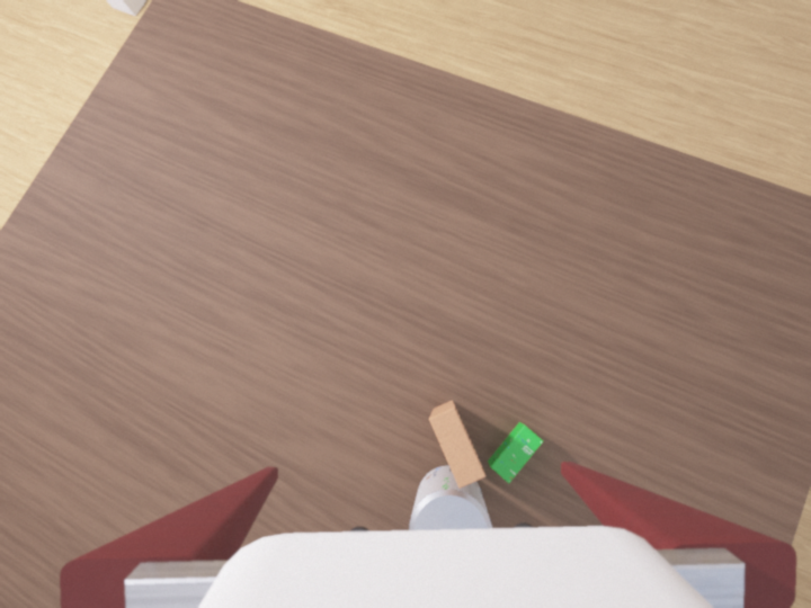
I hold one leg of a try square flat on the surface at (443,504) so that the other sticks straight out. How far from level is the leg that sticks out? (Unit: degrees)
90
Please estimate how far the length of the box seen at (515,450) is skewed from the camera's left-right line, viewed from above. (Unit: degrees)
49
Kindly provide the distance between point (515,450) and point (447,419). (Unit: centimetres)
12.9
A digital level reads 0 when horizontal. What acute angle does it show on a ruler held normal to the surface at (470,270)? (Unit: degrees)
90
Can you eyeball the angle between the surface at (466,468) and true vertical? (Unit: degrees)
90
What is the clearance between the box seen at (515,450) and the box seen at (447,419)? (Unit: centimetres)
1.8
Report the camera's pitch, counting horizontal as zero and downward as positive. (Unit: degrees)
78
